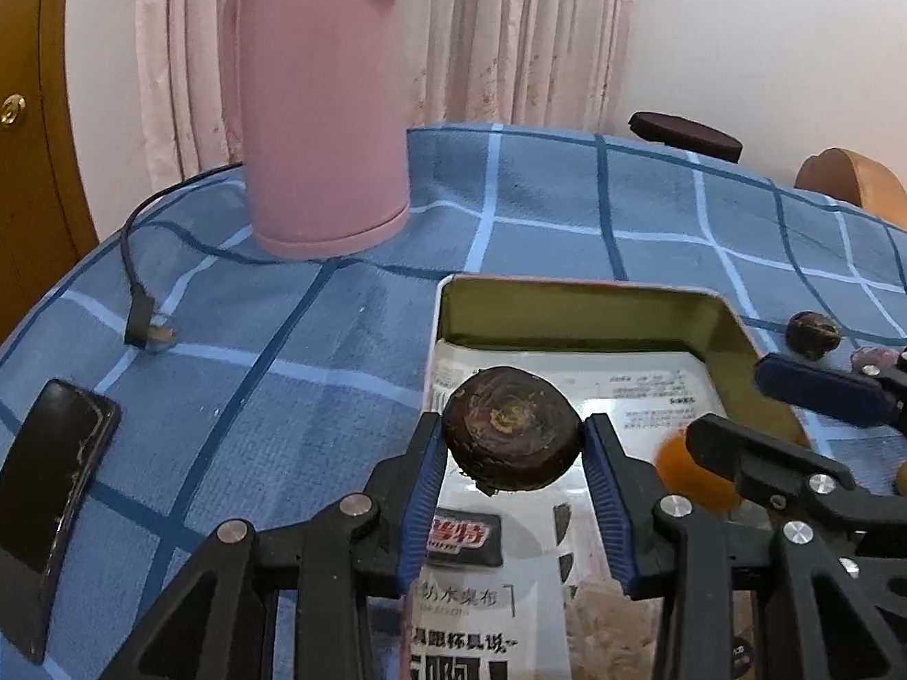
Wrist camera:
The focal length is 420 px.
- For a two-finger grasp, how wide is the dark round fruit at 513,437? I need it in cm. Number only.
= 3.7
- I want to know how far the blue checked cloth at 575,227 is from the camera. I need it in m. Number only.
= 0.362
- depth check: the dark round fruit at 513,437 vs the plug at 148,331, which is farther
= plug
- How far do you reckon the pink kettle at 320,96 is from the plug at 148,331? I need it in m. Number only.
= 0.181
